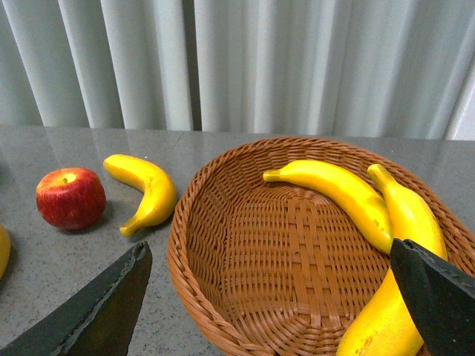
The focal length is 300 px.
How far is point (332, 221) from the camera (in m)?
0.348
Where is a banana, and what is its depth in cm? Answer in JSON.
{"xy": [136, 172], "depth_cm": 39.8}
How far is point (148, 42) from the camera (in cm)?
59.8
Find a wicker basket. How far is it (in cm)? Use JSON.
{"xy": [274, 271], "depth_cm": 28.3}
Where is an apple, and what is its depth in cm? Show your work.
Position in the image: (70, 193)
Edge pixels: (71, 167), (71, 229)
Size in pixels = 229 - 167 = 62 px
Real size ≈ 7.1 cm
Depth = focal length * real size / size in pixels = 300 * 7.1 / 62 = 34.4 cm
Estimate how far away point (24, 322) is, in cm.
24.6
